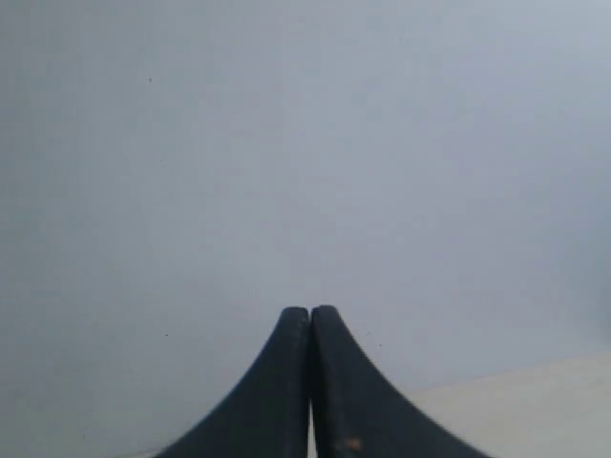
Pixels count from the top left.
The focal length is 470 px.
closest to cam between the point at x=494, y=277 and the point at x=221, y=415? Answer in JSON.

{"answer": "point at x=221, y=415"}

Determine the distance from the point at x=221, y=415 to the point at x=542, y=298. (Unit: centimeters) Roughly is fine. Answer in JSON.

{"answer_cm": 72}

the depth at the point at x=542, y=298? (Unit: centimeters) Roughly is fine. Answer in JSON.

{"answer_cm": 69}

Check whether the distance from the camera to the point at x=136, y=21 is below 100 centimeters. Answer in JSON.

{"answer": true}

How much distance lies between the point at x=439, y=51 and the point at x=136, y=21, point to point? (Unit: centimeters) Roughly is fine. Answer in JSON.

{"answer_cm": 42}

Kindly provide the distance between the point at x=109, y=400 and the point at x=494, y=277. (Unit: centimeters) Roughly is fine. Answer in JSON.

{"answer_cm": 59}

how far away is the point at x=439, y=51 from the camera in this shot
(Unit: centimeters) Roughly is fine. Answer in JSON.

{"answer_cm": 66}

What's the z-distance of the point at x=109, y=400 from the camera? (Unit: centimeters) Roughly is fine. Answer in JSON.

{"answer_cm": 69}

